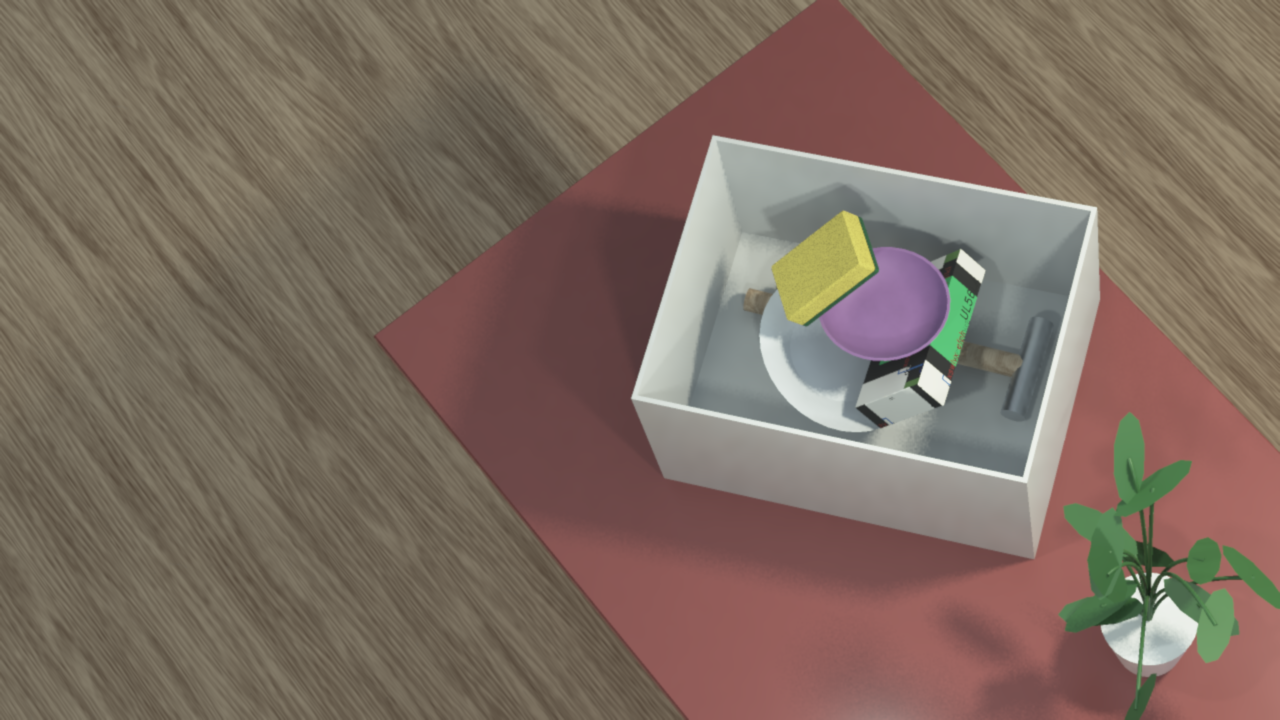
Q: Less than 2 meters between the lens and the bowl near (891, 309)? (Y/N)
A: N.
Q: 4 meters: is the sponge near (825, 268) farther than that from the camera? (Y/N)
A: N.
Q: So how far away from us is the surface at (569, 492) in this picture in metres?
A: About 3.10 meters.
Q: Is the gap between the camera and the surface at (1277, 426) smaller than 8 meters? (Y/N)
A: Y.
